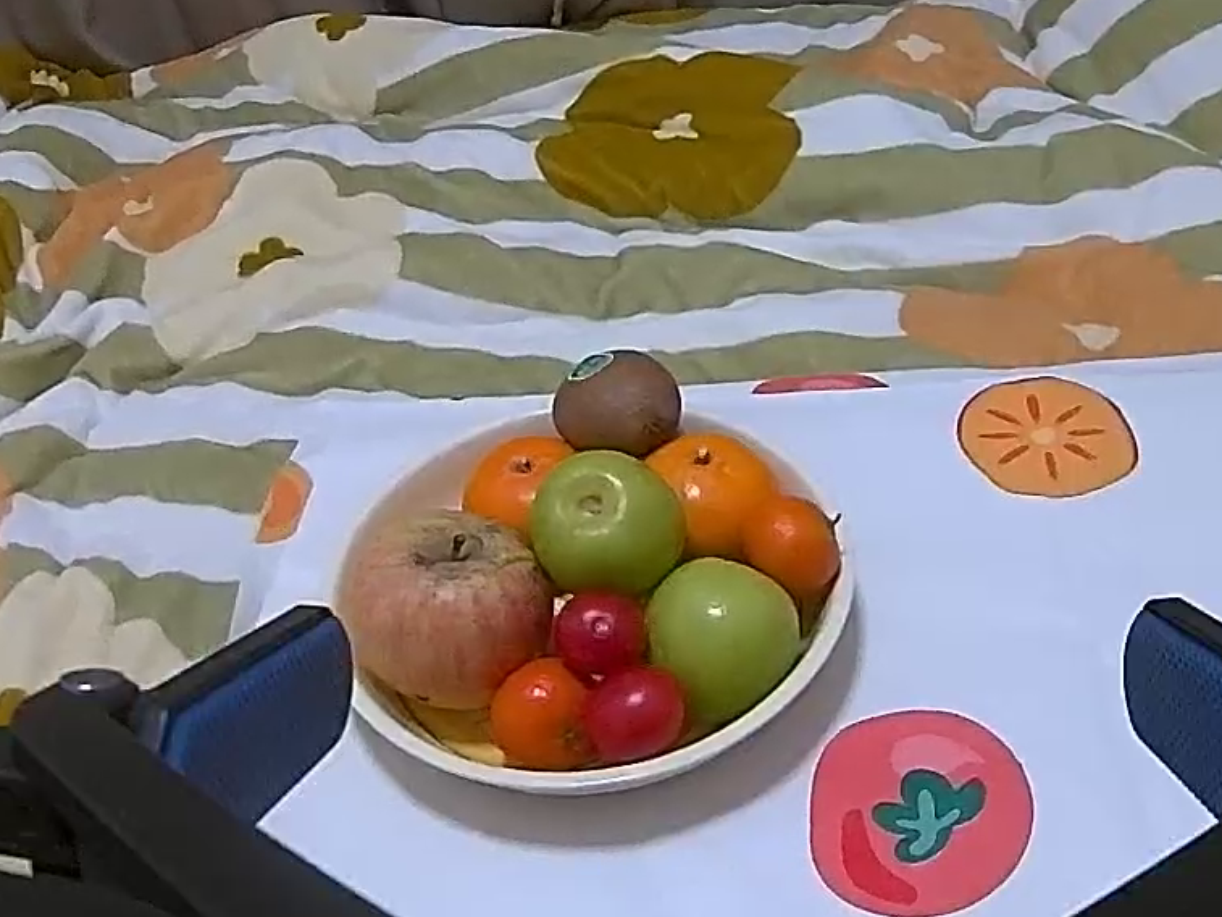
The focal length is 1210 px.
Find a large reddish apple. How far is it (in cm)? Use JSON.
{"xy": [451, 607], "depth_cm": 38.4}
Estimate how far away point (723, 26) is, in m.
1.430
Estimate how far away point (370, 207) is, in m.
1.085
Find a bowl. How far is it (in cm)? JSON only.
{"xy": [596, 766], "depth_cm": 38.1}
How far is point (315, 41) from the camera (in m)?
1.394
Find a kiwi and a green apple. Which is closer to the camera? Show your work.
Kiwi: at (615, 402), depth ≈ 46.6 cm
Green apple: at (607, 523), depth ≈ 40.2 cm
Compare the depths: 40.2 < 46.6
Answer: green apple
